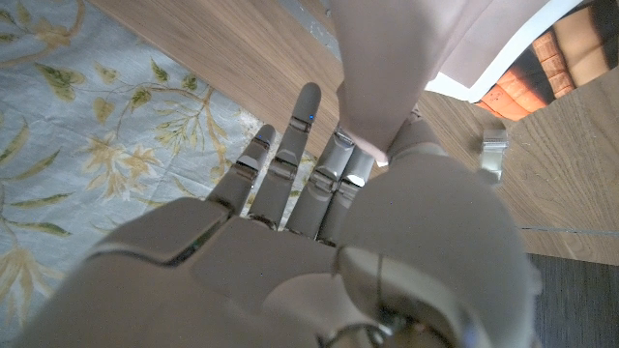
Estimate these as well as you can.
Determine whether point 81,154 is positioned farther from the camera than point 551,67.
(1) No
(2) Yes
2

Determine whether point 320,75 is positioned farther from the camera than point 520,217.
(1) No
(2) Yes
1

what depth is point 320,130 at
(1) 431 millimeters
(2) 208 millimeters
1

what is distance between point 320,75 and point 320,130
(1) 134 millimeters
(2) 82 millimeters
1

Is it more than 620 millimeters from the camera to point 169,31?
(1) Yes
(2) No
2

Work out how far point 181,55 is from the camera's viewpoint.
(1) 1601 millimeters
(2) 771 millimeters
(3) 371 millimeters
(4) 179 millimeters
3

Between point 520,217 and point 181,55, how far is it?
(1) 380 millimeters
(2) 737 millimeters
2

